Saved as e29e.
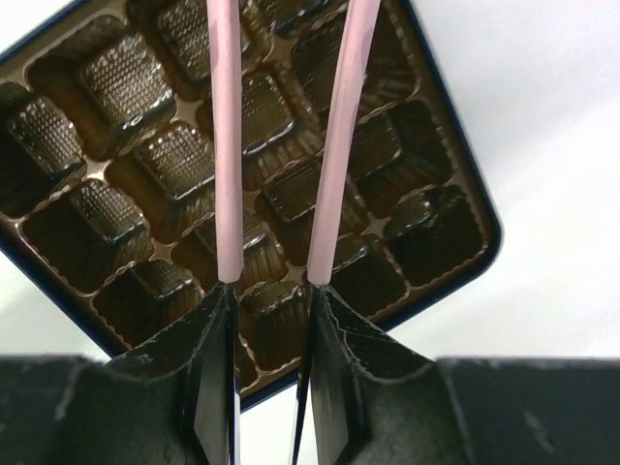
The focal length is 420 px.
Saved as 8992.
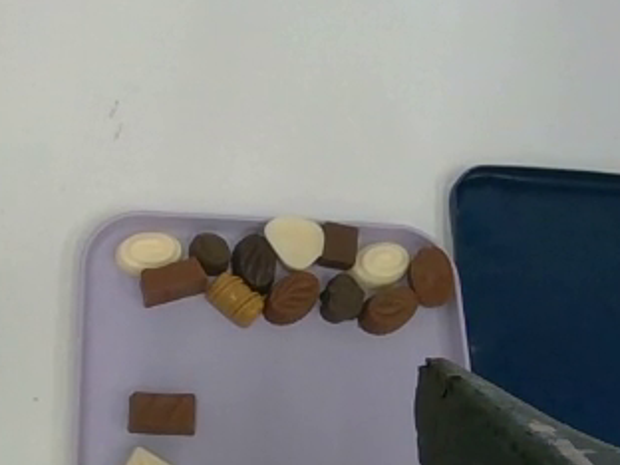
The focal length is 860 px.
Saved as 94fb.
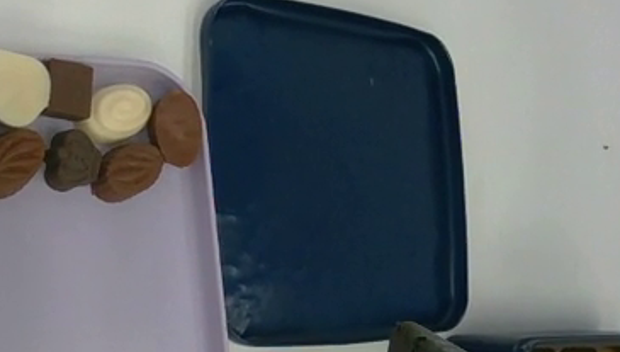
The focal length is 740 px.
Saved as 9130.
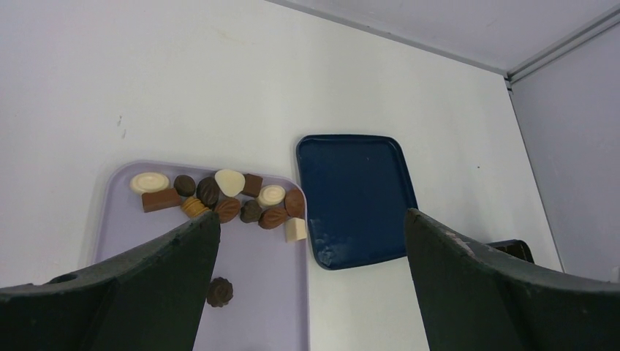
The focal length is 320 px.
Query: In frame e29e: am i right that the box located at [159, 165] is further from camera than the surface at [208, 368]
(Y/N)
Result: Y
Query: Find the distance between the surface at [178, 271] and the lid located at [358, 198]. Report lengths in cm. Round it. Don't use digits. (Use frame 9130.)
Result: thirty-seven centimetres
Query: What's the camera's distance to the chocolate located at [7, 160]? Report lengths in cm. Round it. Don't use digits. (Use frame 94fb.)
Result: twenty-nine centimetres
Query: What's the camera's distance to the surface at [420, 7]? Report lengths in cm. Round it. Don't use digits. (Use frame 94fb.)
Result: fifty centimetres
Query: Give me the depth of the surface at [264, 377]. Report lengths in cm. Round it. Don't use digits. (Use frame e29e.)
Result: twenty-one centimetres
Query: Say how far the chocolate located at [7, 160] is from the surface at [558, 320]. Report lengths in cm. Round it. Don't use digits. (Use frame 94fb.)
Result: forty-one centimetres
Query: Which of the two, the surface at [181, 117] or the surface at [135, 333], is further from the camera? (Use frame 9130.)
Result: the surface at [181, 117]
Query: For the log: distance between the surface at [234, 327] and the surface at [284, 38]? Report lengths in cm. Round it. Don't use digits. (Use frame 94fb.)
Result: sixteen centimetres
